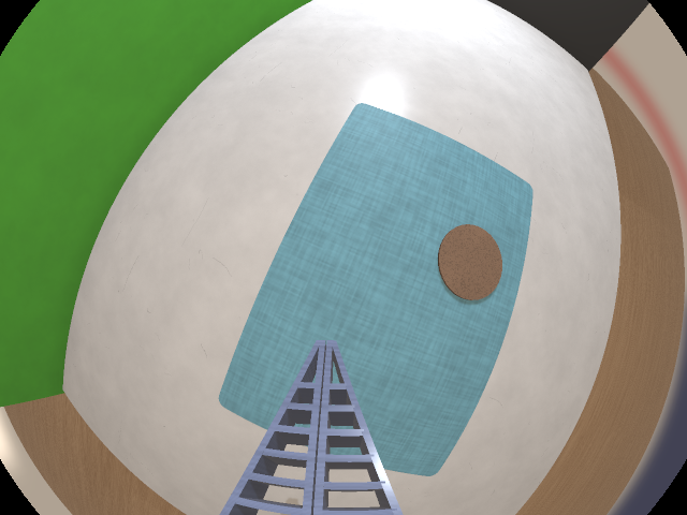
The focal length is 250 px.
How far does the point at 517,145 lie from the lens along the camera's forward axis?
12.40 inches

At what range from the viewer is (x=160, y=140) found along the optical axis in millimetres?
304

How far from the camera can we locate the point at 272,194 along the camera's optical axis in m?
0.287

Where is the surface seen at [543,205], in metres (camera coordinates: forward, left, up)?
(0.297, -0.317, 0.082)

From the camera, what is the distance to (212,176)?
0.291 meters

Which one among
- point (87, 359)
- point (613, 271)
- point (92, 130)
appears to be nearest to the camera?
point (92, 130)

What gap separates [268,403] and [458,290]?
0.848 feet

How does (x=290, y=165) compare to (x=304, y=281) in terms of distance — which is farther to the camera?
(x=290, y=165)

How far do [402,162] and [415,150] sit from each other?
3.0 cm

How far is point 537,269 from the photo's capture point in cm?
27.8

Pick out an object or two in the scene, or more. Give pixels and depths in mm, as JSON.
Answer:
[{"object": "coaster", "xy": [469, 262], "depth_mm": 273}]

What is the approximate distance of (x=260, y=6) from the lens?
0.298 metres

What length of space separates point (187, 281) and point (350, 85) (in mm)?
368

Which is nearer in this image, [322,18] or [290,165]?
[290,165]

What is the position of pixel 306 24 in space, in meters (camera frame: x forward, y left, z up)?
(0.362, 0.080, 0.504)

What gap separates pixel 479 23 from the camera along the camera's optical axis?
0.401 meters

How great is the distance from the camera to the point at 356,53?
34.1 centimetres

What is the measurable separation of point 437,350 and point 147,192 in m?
0.457
